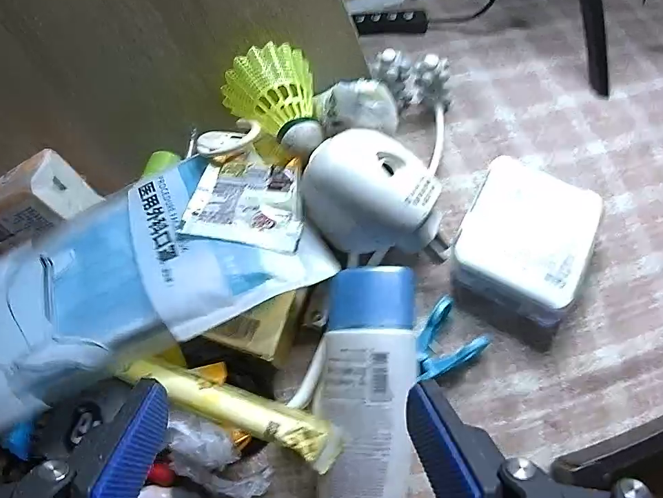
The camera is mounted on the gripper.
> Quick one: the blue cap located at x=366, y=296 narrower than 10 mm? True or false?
false
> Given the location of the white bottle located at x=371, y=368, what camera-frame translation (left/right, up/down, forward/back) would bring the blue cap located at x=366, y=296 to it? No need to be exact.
right by 1 mm, down by 32 mm and back by 9 mm
